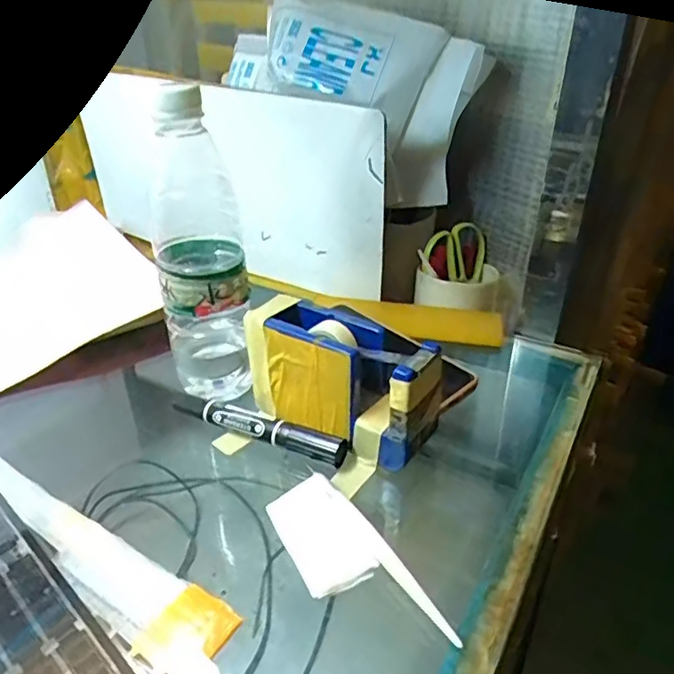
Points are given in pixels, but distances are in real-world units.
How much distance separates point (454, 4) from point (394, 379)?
0.412 m

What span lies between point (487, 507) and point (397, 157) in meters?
0.365

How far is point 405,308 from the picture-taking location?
57.3cm

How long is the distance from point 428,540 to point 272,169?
396 millimetres

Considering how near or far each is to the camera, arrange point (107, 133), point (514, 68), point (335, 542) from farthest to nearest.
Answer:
1. point (107, 133)
2. point (514, 68)
3. point (335, 542)

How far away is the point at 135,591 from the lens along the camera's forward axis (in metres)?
0.298

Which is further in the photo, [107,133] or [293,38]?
[107,133]

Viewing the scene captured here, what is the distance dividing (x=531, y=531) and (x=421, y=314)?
0.268 metres

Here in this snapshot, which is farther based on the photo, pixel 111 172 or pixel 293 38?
pixel 111 172

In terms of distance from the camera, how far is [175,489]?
57.5 centimetres

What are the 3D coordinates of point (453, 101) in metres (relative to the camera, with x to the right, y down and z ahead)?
(0.107, -0.216, 0.525)

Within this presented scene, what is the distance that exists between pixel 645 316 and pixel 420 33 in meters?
1.121

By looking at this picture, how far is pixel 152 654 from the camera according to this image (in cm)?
26.8

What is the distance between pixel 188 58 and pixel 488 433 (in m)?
0.655

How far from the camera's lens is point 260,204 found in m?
0.610

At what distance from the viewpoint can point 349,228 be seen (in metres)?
0.560

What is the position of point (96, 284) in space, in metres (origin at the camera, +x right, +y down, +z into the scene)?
(-0.236, -0.052, 0.560)

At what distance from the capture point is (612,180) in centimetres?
69.1

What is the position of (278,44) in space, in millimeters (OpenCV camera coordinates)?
(-56, -279, 545)

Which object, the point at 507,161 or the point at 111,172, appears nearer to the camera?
the point at 507,161

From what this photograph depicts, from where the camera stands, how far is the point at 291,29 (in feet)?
1.764

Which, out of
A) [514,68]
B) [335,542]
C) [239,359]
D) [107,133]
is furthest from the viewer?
[107,133]

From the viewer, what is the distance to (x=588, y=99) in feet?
1.436
